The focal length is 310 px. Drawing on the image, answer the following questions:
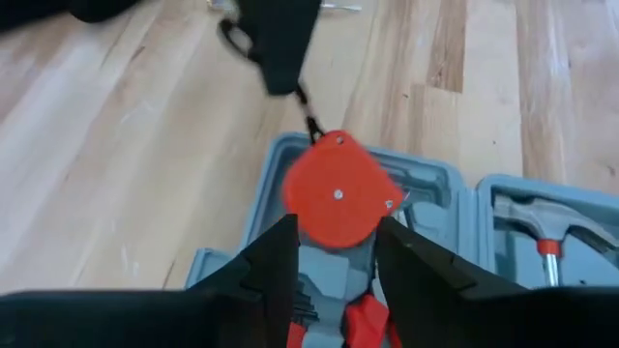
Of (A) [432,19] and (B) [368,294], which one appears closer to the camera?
(B) [368,294]

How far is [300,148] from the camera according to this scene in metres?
0.201

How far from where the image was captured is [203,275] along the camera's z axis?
16.1 centimetres

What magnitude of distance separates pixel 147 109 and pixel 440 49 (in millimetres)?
244

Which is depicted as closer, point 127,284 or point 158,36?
point 127,284

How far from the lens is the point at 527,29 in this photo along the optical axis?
0.285 meters

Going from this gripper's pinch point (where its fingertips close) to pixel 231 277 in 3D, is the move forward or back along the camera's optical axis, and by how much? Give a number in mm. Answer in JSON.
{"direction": "back", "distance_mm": 48}

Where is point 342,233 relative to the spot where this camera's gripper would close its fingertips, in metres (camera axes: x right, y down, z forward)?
(0.005, 0.009, 0.049)

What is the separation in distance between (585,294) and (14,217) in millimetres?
270

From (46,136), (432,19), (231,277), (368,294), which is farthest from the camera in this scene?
(432,19)

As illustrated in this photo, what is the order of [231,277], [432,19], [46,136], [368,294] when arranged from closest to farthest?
[231,277] → [368,294] → [46,136] → [432,19]

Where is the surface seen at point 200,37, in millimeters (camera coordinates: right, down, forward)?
(-93, -117, 261)

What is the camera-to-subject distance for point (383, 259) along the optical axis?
9.4 centimetres

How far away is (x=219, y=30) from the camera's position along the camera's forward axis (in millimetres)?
266

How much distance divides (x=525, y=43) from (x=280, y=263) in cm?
31.9

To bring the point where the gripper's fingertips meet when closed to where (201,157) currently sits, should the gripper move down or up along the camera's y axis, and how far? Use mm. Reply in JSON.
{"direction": "up", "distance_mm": 33}

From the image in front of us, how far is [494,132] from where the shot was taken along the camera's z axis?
238 mm

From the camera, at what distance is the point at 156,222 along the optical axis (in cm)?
19.8

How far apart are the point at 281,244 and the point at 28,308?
0.167 ft

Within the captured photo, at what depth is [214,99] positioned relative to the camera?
23.7 centimetres

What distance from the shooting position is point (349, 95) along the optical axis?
24.5cm

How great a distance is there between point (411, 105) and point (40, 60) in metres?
0.293

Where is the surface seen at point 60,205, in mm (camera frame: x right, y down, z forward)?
(-162, 18, 199)

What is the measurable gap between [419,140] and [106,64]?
0.250 metres

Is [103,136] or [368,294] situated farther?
[103,136]

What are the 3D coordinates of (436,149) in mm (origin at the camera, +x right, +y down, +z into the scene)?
(92, -20, 229)

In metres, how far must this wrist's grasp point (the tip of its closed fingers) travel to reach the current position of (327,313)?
0.077
